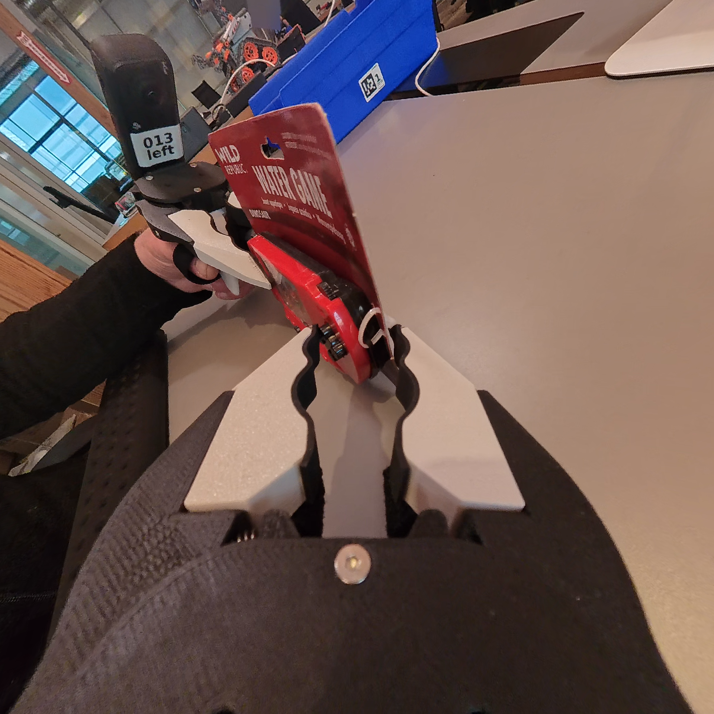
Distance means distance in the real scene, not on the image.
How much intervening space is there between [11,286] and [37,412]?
384 millimetres

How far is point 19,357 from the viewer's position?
33.0 centimetres

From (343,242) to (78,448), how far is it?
0.69 m

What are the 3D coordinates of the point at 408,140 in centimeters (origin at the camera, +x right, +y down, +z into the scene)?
(6.4, -26.9, 37.3)

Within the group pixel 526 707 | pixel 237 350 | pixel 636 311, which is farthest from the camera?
pixel 237 350

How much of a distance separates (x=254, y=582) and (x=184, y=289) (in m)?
0.35

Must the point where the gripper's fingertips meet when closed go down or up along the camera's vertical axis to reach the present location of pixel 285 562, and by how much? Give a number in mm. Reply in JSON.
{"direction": "down", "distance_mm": 49}

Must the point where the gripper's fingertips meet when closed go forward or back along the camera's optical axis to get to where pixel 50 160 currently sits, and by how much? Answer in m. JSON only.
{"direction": "forward", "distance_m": 4.150}

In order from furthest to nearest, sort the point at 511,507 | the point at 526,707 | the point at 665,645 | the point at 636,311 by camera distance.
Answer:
1. the point at 636,311
2. the point at 665,645
3. the point at 511,507
4. the point at 526,707

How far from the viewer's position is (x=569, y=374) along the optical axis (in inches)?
5.80

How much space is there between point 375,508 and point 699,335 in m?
0.17

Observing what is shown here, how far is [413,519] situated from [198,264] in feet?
0.81

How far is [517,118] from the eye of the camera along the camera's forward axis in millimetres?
281

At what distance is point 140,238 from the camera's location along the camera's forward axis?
294mm

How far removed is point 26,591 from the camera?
0.25 m

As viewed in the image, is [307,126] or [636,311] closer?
[307,126]

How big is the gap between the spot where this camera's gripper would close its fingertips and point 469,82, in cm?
42.1

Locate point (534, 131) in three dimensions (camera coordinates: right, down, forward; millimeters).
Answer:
(153, -194, 258)

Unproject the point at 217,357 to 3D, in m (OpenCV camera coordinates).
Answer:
(-0.156, 0.000, 0.335)

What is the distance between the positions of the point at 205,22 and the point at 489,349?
6.91 m

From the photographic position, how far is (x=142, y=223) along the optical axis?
0.66 meters

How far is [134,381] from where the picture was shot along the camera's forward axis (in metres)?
0.36

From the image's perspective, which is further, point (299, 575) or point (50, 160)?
point (50, 160)

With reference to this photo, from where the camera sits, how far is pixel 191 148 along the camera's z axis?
0.65m

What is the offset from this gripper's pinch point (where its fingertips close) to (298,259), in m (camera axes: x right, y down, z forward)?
(-0.034, -0.040, 0.017)

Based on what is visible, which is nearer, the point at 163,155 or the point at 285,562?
the point at 285,562

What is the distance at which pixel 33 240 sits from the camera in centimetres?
329.8
